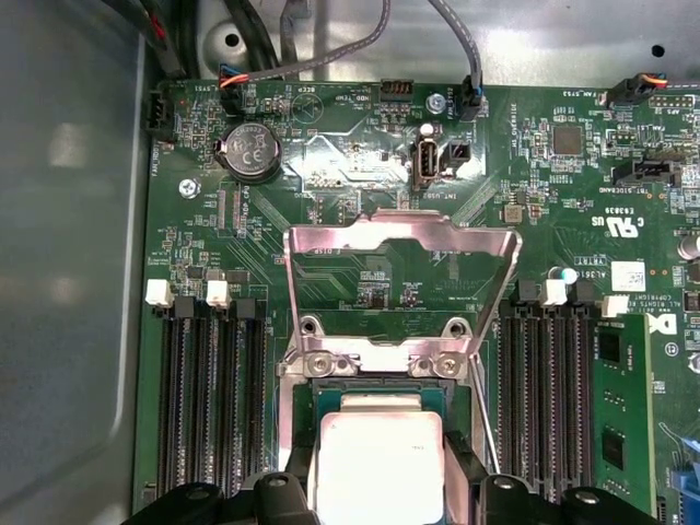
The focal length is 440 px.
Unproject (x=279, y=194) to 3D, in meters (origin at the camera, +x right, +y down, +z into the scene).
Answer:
(-0.027, -0.028, 0.166)

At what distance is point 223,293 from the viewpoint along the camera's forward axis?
0.145 meters

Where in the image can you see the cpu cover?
(399,226)

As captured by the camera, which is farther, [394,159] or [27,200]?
[394,159]

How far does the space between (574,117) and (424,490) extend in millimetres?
149

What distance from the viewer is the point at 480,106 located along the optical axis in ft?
0.538

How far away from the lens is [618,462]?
141 mm

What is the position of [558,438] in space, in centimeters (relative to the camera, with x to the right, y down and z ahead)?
(7.6, 6.2, 15.6)

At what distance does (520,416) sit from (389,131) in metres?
0.117

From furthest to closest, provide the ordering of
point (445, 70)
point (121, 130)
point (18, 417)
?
point (445, 70)
point (121, 130)
point (18, 417)

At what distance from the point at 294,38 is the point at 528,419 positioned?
0.182 meters

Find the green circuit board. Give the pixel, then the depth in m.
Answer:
(318,143), 0.168 m

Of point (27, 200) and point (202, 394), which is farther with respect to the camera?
point (202, 394)

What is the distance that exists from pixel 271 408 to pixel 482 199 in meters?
0.112

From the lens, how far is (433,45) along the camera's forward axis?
0.185 m

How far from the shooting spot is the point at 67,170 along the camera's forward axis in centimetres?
12.2

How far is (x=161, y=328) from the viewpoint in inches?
6.25

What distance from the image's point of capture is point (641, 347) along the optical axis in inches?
5.18

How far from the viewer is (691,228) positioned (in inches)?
6.57
